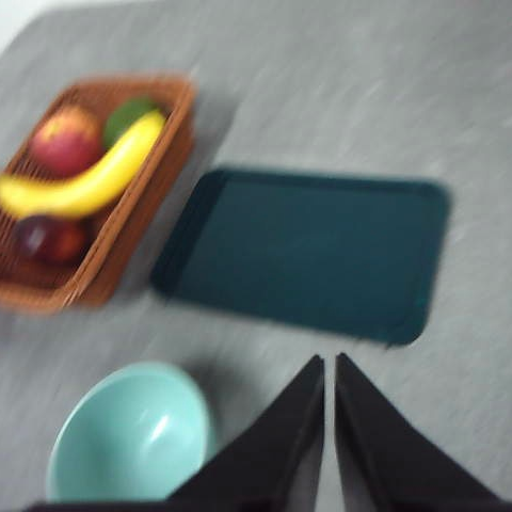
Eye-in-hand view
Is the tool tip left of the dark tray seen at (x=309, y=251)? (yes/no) no
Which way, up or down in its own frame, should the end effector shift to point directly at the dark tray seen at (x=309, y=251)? down
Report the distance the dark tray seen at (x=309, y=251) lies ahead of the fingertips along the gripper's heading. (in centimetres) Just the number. 30.8
